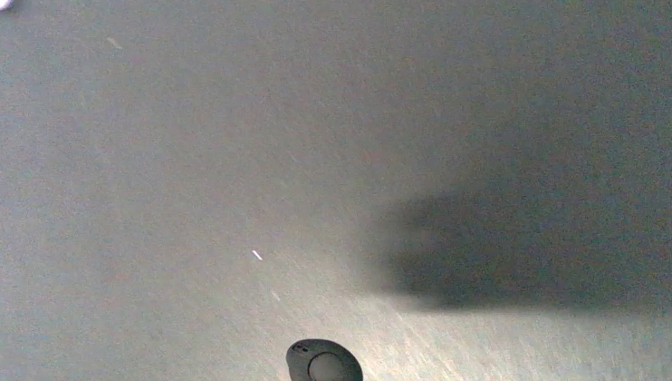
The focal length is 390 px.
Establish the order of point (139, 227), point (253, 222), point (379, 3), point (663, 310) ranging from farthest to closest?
point (139, 227) → point (253, 222) → point (379, 3) → point (663, 310)

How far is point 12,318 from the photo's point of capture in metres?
0.222

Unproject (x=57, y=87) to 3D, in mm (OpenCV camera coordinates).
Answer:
(-143, -53, 196)

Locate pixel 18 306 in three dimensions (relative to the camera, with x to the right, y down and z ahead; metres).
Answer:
(-0.184, 0.067, 0.219)

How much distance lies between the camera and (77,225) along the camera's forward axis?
0.197 m

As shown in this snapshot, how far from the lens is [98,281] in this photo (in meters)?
0.194

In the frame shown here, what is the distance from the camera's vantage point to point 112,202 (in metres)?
0.187

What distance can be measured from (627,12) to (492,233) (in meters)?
0.072

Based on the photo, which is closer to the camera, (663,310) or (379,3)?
(663,310)

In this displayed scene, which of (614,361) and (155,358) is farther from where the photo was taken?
(155,358)

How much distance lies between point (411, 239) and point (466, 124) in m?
0.042

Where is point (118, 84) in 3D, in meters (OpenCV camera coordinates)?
(-0.102, -0.050, 0.181)

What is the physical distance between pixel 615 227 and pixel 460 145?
5.0 cm

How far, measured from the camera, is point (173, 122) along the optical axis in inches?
6.70

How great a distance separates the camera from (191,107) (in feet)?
0.546

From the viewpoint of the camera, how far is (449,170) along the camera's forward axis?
13.0 cm

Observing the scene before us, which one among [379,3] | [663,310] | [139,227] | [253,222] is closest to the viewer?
[663,310]

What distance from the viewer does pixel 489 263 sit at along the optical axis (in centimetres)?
12.7

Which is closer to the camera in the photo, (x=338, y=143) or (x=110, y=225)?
(x=338, y=143)

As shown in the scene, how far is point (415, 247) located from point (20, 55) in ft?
0.751

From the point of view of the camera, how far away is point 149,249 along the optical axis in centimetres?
18.0

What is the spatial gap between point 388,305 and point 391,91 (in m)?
0.075

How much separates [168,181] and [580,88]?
0.159 metres
